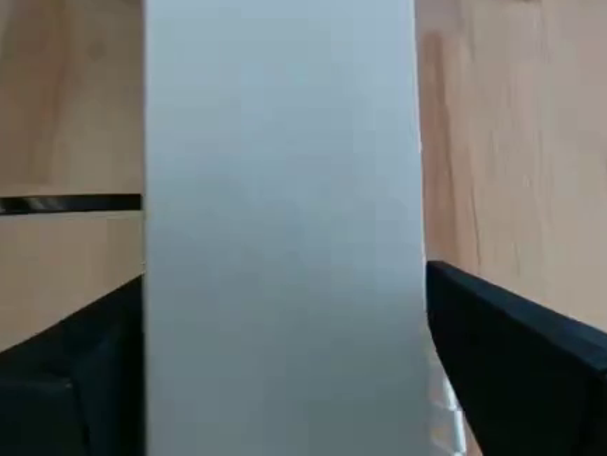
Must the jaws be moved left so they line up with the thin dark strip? Yes.
